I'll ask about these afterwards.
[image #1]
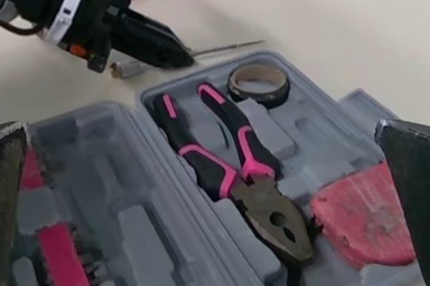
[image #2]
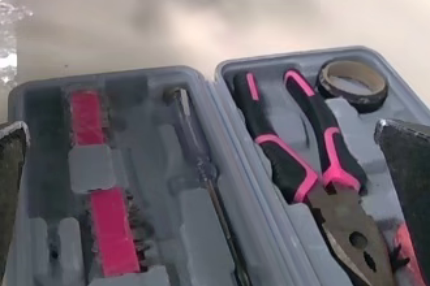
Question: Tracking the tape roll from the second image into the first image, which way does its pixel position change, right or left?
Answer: Left

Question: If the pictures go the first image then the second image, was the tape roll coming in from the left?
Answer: Yes

